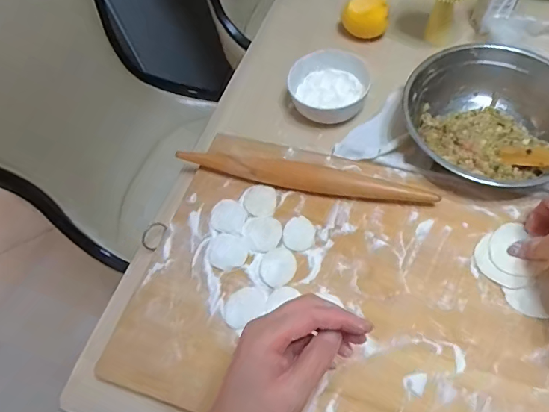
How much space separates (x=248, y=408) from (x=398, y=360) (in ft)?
0.591

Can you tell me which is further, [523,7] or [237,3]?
[237,3]

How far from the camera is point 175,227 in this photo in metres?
0.515

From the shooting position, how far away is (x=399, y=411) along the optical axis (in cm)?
38.7

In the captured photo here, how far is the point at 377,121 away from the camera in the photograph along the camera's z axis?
22.06 inches

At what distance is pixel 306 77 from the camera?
0.581 meters

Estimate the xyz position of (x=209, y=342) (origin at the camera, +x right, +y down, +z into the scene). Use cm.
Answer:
(-6.3, 13.5, 44.3)

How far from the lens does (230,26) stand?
1007mm

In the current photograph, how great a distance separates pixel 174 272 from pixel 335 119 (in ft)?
0.947

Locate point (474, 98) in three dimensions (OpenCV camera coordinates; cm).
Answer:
(26.9, -14.5, 53.6)

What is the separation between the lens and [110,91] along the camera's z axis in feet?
2.723

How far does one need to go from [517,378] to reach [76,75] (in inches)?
31.27

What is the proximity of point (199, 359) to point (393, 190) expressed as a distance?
0.268m

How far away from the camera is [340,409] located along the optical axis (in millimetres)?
395

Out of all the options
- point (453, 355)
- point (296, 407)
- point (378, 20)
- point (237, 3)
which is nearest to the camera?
point (296, 407)

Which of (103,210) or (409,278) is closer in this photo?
(409,278)

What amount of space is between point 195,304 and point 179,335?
3.4 centimetres

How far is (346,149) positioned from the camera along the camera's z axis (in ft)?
1.763

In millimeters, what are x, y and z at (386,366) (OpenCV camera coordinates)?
(108, 151, 405)

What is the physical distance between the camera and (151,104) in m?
0.890

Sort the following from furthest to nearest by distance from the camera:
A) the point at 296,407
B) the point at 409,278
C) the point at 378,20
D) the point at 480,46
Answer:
the point at 378,20
the point at 480,46
the point at 409,278
the point at 296,407

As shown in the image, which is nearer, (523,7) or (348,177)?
(348,177)

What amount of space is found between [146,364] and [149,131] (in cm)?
58.1
